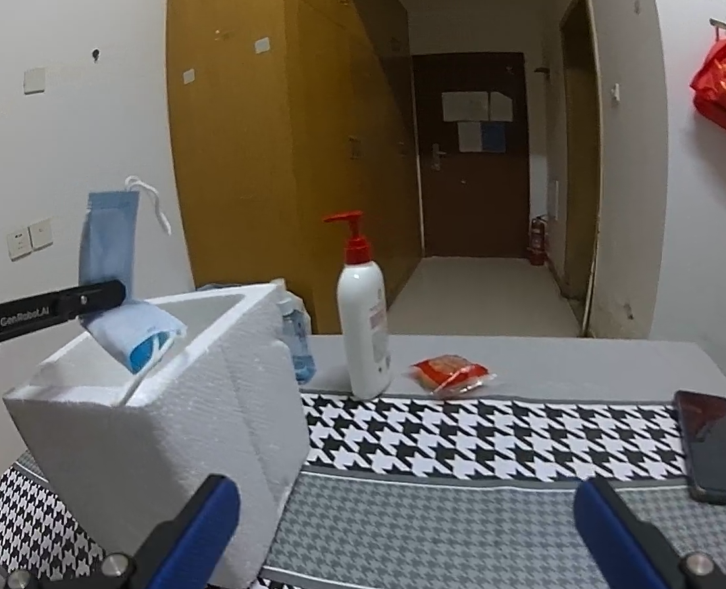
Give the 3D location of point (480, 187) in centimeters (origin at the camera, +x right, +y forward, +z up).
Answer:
(107.6, 362.8, 104.8)

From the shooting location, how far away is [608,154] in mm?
1550

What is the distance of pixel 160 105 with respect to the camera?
4.700 feet

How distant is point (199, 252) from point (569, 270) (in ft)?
7.710

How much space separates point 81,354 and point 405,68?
3593 millimetres

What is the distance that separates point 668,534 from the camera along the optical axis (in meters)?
0.192

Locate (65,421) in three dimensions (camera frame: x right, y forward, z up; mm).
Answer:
(-177, 180, -64)

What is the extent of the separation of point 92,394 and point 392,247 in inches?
107.75

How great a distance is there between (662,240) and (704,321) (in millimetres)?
344

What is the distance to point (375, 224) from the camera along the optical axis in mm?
2437

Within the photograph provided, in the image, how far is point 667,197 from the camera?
973mm

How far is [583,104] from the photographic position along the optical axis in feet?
7.029

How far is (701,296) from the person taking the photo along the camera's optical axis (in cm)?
101.4

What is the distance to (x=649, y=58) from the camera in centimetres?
93.2

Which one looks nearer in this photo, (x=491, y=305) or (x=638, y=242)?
(x=638, y=242)

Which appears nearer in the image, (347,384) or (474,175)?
(347,384)

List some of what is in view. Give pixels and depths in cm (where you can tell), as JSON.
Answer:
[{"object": "lotion pump bottle", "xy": [364, 323], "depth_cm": 40.3}, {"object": "foam box", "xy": [175, 428], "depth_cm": 17.5}, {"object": "small spray bottle", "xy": [293, 343]}, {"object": "checkered tablecloth", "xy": [471, 442], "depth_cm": 34.1}, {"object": "black phone", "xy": [715, 445], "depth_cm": 24.8}, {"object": "mask", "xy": [109, 238], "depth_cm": 22.9}]

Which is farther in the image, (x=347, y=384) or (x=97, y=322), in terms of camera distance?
(x=347, y=384)
